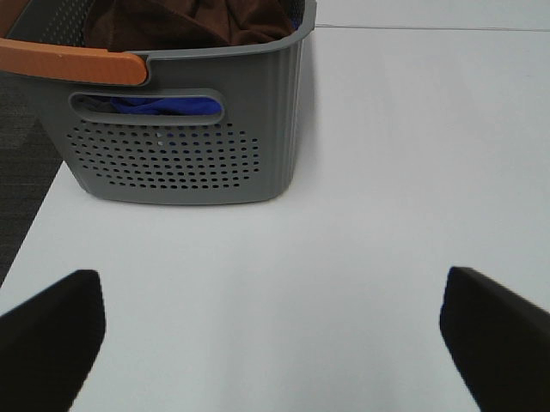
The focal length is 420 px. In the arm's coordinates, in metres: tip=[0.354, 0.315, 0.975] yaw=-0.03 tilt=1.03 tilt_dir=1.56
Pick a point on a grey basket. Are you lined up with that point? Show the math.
Grey basket: at (190, 164)
Spot straight below the gripper: below the image
Gap right in the image: about -0.079 m
Gap up in the image: about 0.213 m
Image right, in the arm's axes = (cos(yaw), sin(yaw)) = (cos(-0.03), sin(-0.03)) = (1.000, -0.030)
Image up, in the arm's axes = (-sin(yaw), cos(yaw)) = (0.030, 1.000)
Move = gap right * image right + gap up * image up = -0.079 * (1.000, -0.030) + 0.213 * (0.030, 1.000) = (-0.073, 0.215) m
Target = tip + move = (0.354, 0.315) + (-0.073, 0.215) = (0.281, 0.530) m
Distance to move = sqrt((-0.073)^2 + 0.215^2) = 0.227 m
Lined up (within 0.02 m)? 0.227 >= 0.02, so no
